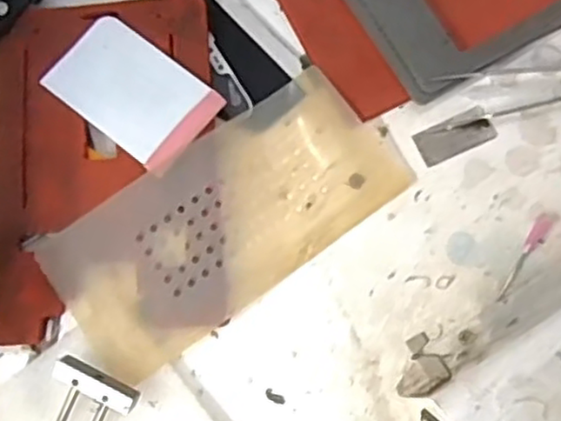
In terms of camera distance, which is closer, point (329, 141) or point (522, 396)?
point (522, 396)

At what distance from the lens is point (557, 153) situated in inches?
13.58

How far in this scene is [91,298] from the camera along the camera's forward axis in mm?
324

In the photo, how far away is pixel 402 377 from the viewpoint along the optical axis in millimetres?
320

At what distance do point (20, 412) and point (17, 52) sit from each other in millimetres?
175

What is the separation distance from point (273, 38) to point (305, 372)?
169 mm

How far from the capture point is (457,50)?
34.8cm

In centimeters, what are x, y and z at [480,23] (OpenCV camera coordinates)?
(10.2, -9.6, 35.5)

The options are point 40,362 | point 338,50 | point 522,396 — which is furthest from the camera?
point 338,50

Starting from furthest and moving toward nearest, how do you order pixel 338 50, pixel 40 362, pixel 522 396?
pixel 338 50, pixel 40 362, pixel 522 396

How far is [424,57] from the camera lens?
0.347m

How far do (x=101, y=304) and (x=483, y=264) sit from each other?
181mm

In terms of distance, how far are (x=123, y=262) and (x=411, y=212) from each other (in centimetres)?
14.0

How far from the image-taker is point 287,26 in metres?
0.363

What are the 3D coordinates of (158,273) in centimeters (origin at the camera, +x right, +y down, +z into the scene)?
(-5.7, 2.9, 32.6)

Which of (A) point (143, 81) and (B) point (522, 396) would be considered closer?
(B) point (522, 396)

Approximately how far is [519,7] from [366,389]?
0.208 metres

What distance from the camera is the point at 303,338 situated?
1.071 feet

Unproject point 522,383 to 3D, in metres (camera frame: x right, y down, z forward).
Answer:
(0.084, 0.060, 0.240)

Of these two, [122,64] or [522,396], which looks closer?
[522,396]

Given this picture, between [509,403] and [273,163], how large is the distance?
0.533 ft

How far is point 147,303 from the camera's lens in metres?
0.323

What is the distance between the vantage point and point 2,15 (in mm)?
355
